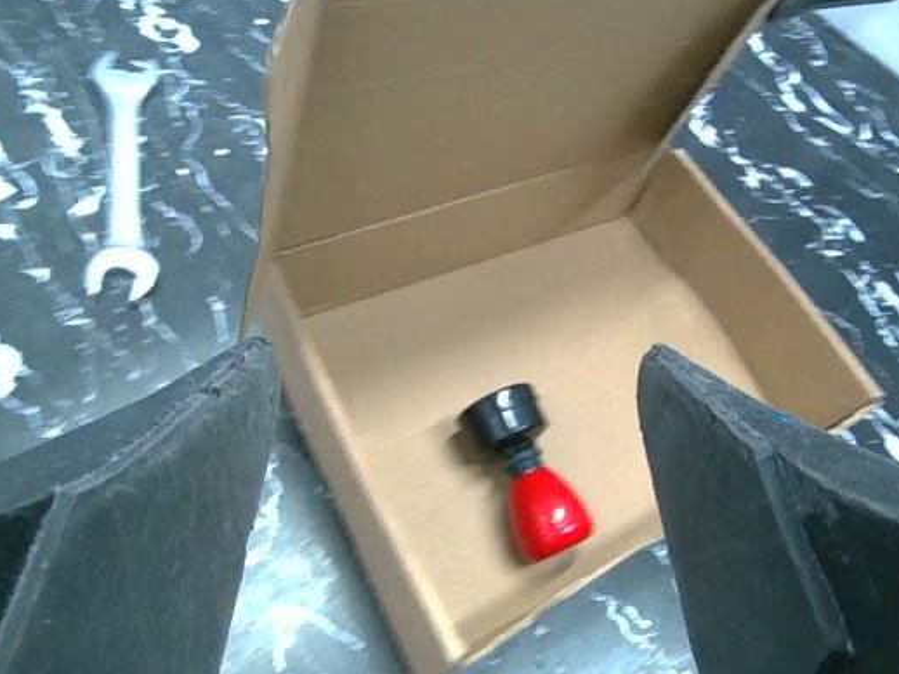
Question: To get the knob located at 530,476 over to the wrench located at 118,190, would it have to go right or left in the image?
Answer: Left.

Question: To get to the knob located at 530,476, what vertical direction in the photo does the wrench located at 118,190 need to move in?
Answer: Down.

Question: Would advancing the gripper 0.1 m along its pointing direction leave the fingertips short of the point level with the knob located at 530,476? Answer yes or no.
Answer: No.

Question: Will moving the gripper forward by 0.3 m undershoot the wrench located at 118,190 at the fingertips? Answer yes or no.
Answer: No.

